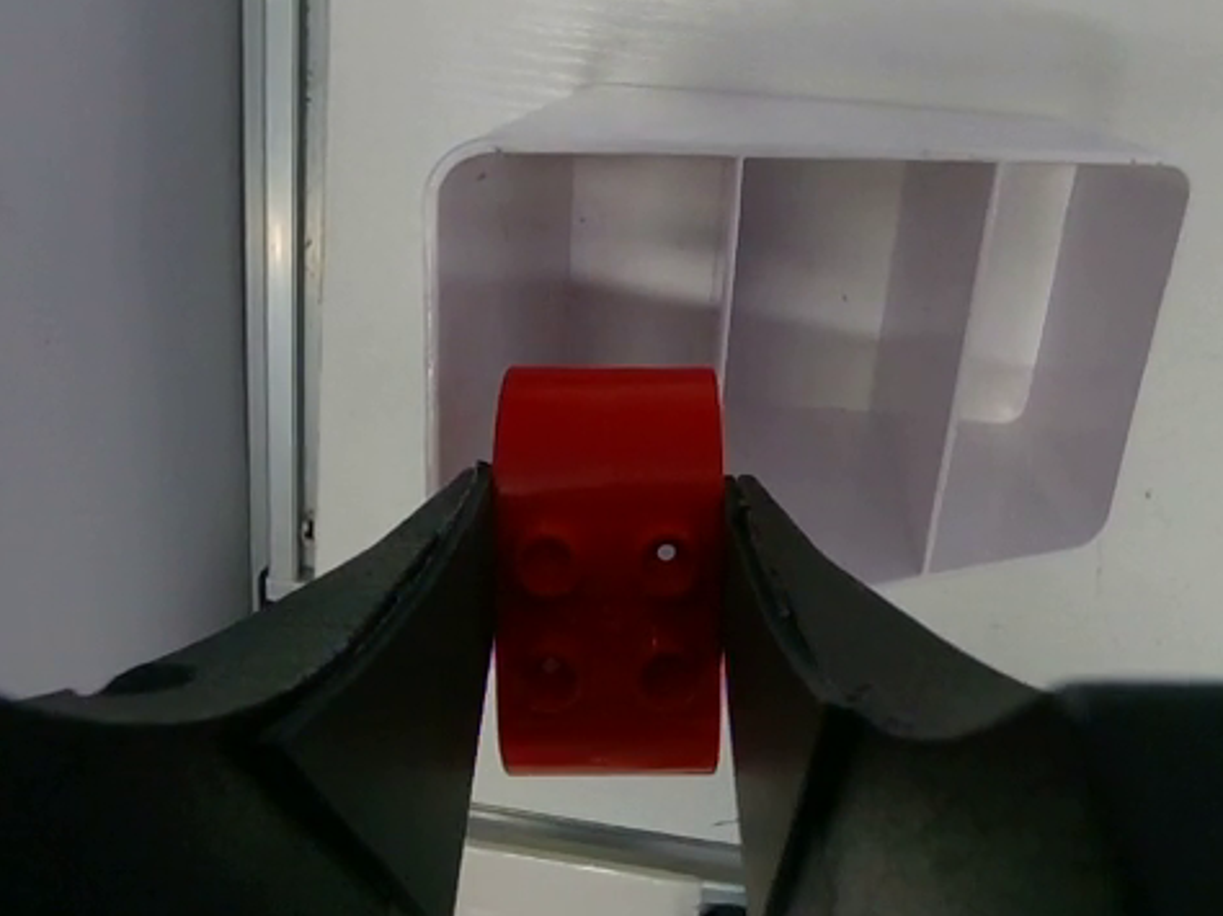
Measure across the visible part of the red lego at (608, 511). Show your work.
Actual size: about 5.9 cm
Opposite edges: (608, 367), (608, 772)
Size in the image = 772 - 367 = 405 px
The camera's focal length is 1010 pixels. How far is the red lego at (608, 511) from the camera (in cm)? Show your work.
Depth = focal length * actual size / size in the image = 1010 * 5.9 / 405 = 14.7 cm
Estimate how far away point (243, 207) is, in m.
0.327
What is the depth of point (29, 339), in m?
0.243
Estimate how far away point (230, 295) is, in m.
0.335
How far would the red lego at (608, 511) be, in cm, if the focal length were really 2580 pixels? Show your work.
Depth = focal length * actual size / size in the image = 2580 * 5.9 / 405 = 37.6 cm
